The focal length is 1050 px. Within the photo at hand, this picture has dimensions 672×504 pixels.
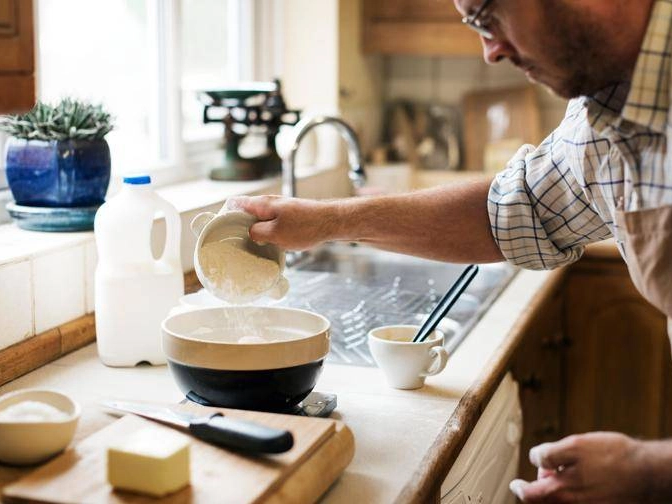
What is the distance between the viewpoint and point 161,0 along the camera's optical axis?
2564 mm

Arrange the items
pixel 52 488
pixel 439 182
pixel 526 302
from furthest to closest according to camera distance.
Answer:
pixel 439 182, pixel 526 302, pixel 52 488

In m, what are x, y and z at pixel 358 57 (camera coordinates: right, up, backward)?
(0.07, 0.64, -3.44)

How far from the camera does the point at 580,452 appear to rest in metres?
1.21

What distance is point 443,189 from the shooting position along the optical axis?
1758 mm

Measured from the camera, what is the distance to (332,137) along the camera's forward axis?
3.13m

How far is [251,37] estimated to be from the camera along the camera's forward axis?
3.11m

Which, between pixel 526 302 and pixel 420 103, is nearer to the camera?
pixel 526 302

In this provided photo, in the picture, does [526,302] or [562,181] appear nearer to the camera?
[562,181]

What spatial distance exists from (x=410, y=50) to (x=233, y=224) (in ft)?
6.61

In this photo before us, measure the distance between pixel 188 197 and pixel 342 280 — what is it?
1.33ft

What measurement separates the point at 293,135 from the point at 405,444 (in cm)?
113

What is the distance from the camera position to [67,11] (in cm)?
219

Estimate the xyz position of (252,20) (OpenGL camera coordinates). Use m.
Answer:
(-0.25, 0.69, -3.11)

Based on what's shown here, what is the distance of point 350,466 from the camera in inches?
52.1

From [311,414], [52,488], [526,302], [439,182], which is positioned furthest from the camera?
[439,182]

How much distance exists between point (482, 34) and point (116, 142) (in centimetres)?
135

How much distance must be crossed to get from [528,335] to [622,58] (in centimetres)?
105

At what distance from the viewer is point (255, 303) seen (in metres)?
1.84

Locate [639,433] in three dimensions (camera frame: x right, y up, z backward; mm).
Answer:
(897, -536, -3086)

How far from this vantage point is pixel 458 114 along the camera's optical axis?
373 cm

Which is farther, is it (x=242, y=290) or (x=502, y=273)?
(x=502, y=273)

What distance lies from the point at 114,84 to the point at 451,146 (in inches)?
59.4
